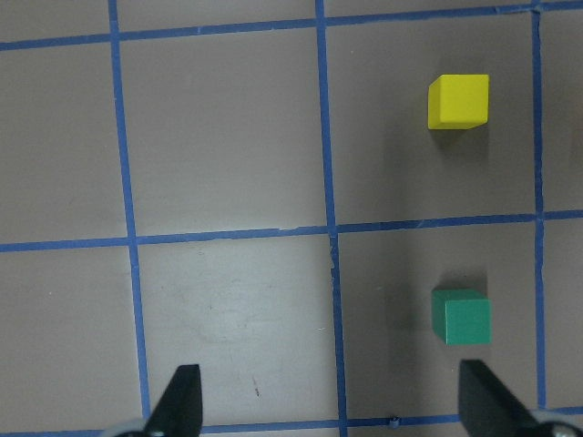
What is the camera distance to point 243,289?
0.509 metres

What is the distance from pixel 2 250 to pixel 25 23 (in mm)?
266

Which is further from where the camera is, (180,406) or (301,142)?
(301,142)

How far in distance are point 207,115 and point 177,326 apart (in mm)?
254

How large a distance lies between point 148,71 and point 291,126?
173 millimetres

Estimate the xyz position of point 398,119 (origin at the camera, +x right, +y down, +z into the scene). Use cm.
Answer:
(11.3, -11.2, 48.5)

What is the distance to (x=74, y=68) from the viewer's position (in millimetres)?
484

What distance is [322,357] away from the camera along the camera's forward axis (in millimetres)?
515

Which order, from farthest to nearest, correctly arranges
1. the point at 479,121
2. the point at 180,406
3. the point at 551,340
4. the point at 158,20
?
the point at 551,340 → the point at 158,20 → the point at 479,121 → the point at 180,406

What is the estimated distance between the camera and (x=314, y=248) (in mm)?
502

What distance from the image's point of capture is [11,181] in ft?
1.643

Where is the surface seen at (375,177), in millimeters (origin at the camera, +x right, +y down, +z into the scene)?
(89, -47, 493)

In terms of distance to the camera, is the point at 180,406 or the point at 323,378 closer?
the point at 180,406

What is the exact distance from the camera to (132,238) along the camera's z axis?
50.6cm

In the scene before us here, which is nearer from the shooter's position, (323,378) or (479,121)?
(479,121)

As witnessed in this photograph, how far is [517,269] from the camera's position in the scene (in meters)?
0.502

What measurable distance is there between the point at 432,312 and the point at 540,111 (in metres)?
0.261

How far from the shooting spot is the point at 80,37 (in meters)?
0.479

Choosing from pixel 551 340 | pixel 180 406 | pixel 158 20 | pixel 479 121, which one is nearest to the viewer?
pixel 180 406

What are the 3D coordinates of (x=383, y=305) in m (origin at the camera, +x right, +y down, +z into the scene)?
(0.101, 0.104, 0.508)

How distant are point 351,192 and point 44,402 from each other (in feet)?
1.515

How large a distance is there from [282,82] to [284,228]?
0.167 m

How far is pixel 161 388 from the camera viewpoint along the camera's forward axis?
0.521 metres
